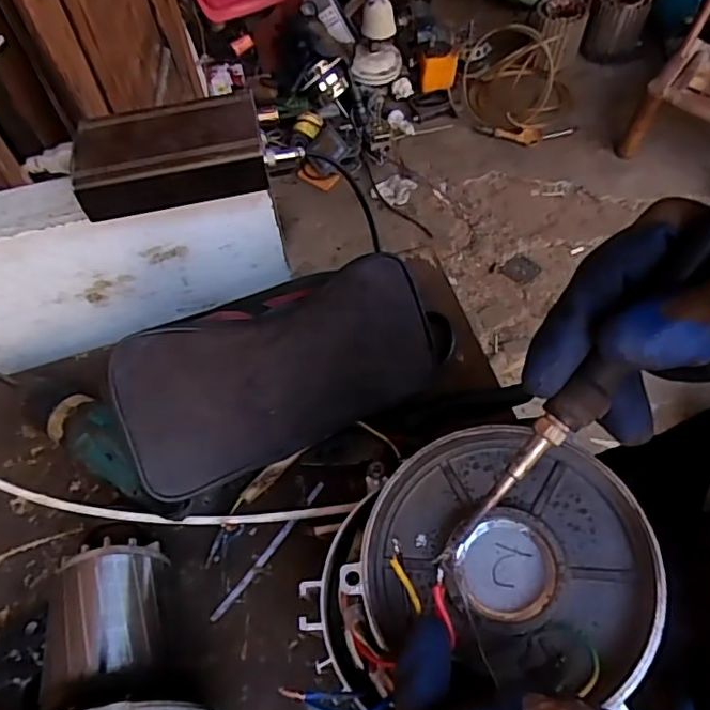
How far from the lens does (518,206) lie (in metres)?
1.603

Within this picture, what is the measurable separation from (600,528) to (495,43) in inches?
70.50

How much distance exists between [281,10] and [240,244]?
163.4 centimetres

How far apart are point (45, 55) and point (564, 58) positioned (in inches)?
61.40

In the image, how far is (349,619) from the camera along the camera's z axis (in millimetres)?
288

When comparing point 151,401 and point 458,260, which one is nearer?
point 151,401

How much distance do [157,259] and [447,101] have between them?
4.894 feet

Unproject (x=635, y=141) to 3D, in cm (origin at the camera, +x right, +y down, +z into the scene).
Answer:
(73.6, -55.9, 157.2)

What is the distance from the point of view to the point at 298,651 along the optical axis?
0.421 meters

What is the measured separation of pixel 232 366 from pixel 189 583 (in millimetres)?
174

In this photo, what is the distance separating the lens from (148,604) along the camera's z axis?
0.373 m

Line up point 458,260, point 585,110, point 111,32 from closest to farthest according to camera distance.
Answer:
point 111,32
point 458,260
point 585,110

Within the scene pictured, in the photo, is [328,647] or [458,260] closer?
[328,647]

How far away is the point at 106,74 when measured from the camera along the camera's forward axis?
851mm

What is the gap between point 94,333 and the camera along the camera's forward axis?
58.2 cm

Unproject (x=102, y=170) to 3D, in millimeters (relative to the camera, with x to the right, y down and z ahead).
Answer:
(-190, -138, 447)

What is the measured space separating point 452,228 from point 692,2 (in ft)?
3.226

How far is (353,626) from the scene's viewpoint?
11.25 inches

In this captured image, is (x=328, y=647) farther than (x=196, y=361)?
No

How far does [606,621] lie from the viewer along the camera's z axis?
0.886 feet

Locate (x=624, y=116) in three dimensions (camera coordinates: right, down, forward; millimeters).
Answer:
(768, -680, 1707)

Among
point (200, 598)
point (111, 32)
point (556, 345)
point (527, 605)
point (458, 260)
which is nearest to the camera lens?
point (556, 345)

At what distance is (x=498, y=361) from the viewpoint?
1391mm
